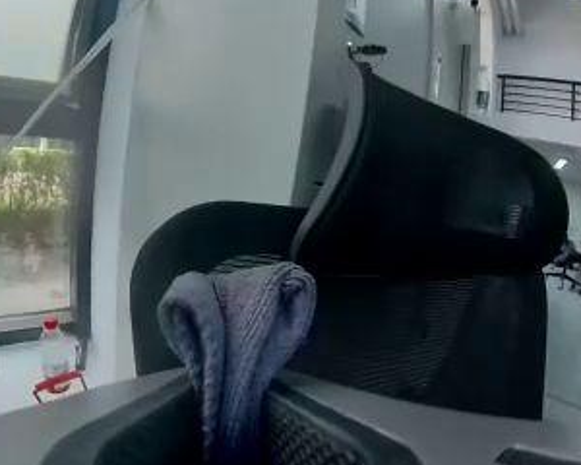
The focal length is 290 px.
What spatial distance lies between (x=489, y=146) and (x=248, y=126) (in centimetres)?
26.8

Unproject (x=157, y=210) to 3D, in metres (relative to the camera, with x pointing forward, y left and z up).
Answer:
(0.422, 0.204, 0.035)

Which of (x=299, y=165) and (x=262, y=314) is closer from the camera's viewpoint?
(x=262, y=314)

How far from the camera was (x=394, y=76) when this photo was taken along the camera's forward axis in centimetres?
36.2

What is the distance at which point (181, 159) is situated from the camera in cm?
37.2

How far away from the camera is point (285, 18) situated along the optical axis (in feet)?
0.805

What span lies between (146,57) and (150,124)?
15.3 centimetres

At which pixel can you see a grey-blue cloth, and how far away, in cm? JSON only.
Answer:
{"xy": [239, 314], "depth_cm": 9.4}

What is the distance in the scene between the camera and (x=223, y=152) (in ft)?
1.019

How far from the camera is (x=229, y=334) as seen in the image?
0.092 meters

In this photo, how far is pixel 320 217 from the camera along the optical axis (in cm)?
15.8

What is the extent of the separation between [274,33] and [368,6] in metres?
0.126

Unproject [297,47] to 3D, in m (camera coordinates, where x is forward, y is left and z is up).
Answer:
(0.239, -0.012, 0.164)

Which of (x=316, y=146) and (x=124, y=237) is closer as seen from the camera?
(x=316, y=146)

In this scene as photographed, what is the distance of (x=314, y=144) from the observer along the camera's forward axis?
25.9 cm

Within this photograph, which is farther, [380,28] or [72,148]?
[72,148]

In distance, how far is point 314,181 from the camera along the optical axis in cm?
27.2

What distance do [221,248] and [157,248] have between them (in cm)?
4.4
